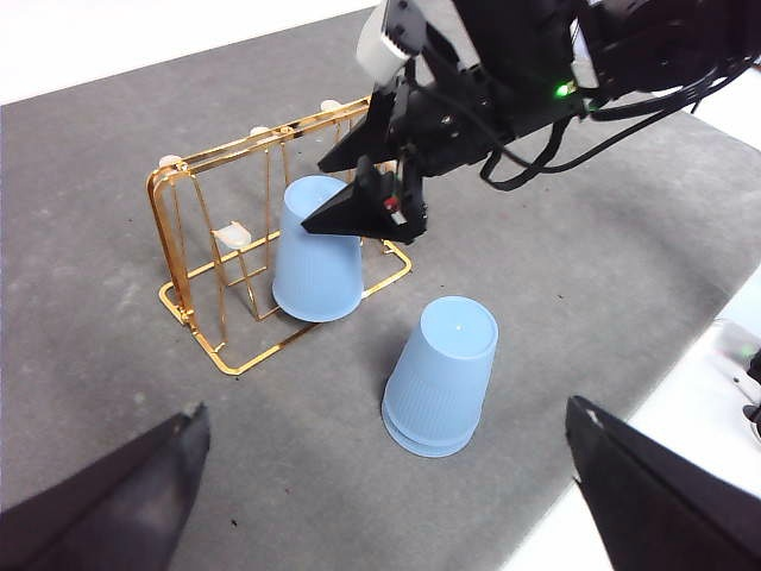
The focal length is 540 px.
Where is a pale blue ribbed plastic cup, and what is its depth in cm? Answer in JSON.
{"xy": [318, 249], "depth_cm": 42.6}
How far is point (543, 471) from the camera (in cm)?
45.7
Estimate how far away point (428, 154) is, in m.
0.38
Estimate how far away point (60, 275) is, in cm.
53.2
